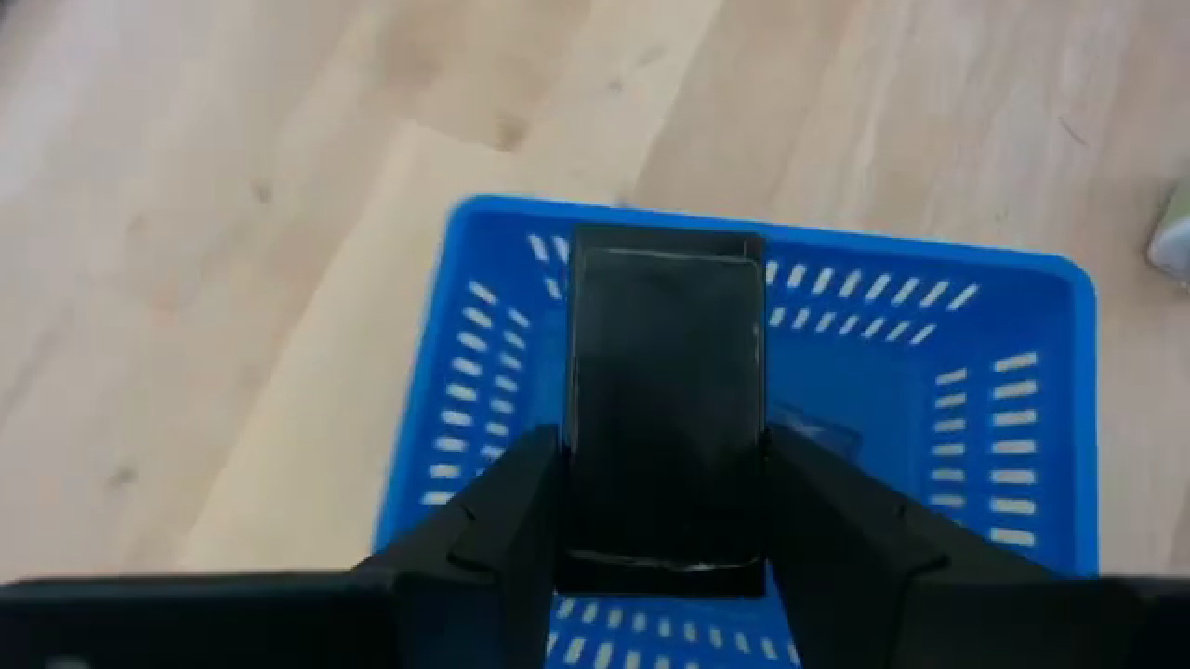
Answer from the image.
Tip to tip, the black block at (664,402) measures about 5.9 cm.
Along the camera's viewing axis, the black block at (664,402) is 9.7 cm out.
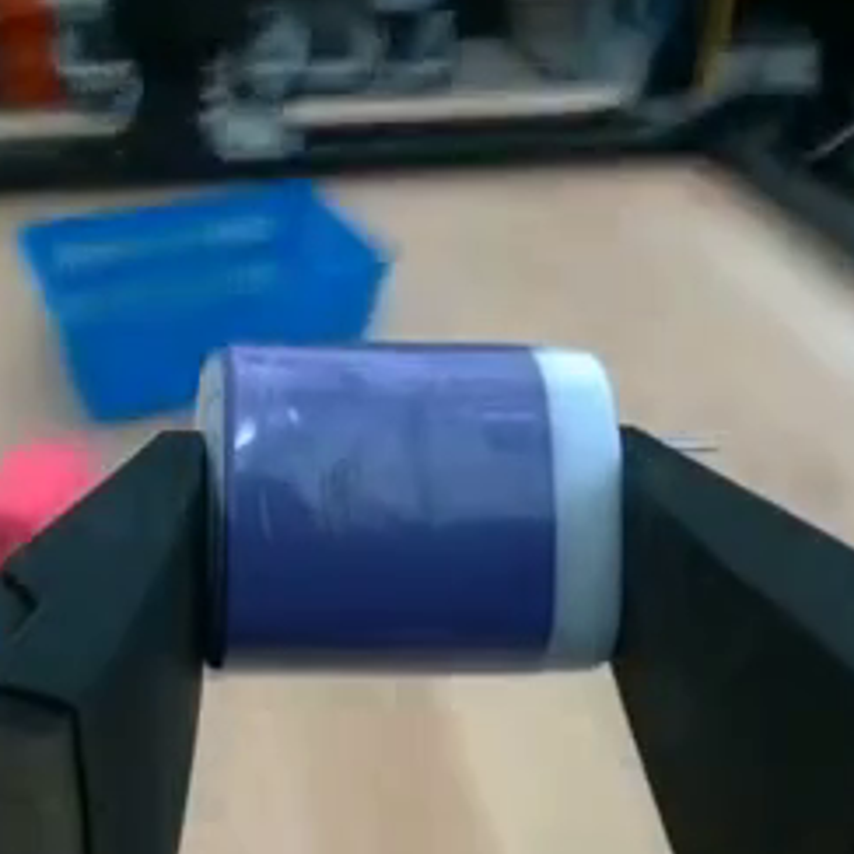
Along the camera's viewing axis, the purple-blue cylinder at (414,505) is 8.9 cm out.
